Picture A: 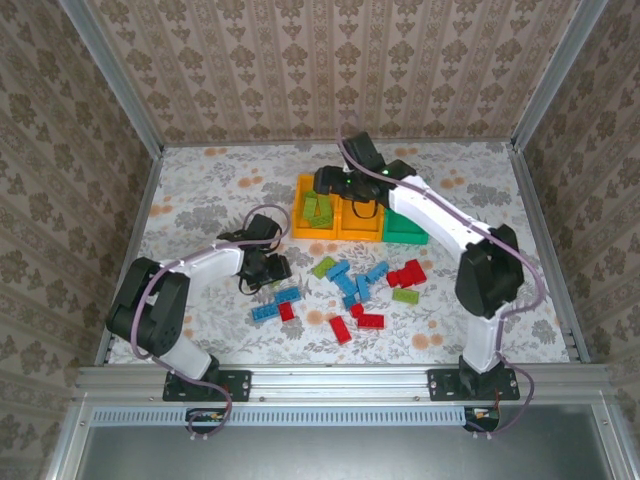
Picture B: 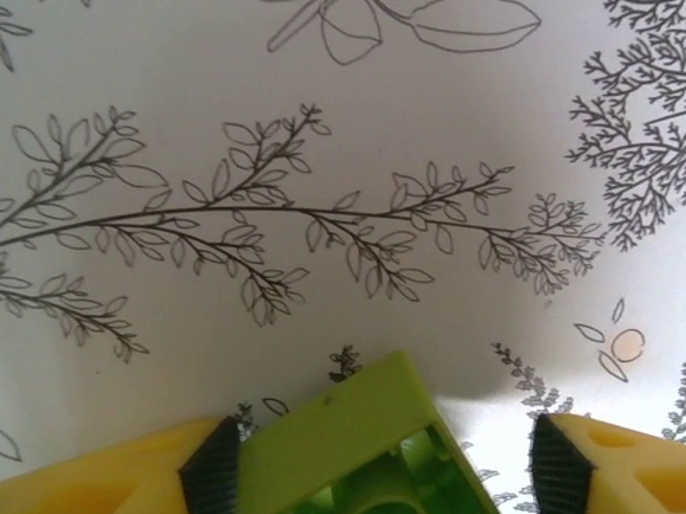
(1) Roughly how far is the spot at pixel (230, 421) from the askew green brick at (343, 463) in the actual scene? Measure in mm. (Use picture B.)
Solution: approx. 24 mm
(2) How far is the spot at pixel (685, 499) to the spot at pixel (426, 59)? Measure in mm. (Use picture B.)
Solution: approx. 71 mm
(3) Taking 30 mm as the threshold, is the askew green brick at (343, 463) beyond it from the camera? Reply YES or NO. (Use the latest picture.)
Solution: YES
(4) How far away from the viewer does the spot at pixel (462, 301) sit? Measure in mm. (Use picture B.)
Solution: approx. 94 mm
